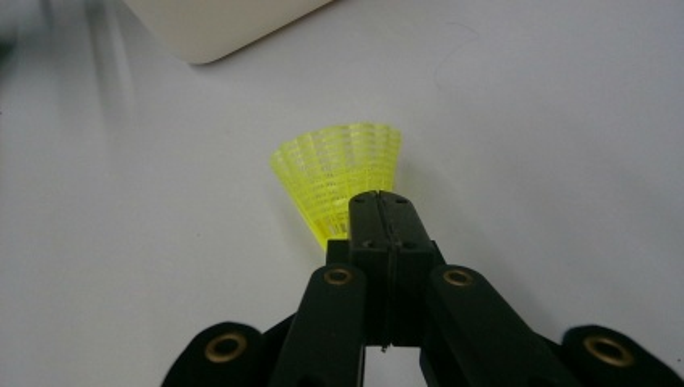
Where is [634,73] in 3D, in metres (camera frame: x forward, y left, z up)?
(0.196, -0.165, 0.067)

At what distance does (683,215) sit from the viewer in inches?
6.20

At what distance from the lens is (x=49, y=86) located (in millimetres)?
306

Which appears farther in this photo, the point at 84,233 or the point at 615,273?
the point at 84,233

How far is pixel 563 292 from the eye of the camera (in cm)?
15.2

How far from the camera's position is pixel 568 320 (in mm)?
147

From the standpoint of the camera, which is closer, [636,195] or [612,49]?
[636,195]

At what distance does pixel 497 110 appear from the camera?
0.664 feet

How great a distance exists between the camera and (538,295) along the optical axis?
15.4cm

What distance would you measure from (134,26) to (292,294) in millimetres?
300

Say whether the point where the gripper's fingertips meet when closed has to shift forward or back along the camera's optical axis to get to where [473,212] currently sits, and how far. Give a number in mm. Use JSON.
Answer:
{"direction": "forward", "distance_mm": 65}

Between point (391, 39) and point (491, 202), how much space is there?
0.452ft

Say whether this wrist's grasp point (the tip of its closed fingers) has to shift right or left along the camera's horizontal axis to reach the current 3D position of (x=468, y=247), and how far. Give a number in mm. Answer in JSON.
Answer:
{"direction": "right", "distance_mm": 53}

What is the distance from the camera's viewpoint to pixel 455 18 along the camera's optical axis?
0.797 feet

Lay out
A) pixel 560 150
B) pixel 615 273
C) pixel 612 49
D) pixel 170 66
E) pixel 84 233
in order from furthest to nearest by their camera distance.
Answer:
pixel 170 66, pixel 84 233, pixel 612 49, pixel 560 150, pixel 615 273

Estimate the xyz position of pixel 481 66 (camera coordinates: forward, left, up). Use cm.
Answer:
(21.9, -8.8, 7.9)

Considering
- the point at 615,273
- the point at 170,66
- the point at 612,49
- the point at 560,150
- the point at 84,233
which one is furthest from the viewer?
the point at 170,66

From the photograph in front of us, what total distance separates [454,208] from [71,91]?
326 mm

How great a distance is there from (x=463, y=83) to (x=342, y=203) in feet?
0.430

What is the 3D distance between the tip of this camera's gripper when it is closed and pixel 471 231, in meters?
0.083

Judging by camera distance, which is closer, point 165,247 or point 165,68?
point 165,247

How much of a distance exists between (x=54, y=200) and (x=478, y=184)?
281 millimetres

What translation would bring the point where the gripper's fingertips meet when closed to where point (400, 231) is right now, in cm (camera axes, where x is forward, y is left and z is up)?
(-3.1, -0.5, -0.2)

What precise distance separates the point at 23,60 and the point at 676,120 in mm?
507

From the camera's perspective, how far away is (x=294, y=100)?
0.783ft

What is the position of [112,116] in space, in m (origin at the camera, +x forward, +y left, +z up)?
(0.272, 0.179, 0.060)

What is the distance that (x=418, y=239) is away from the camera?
0.078m
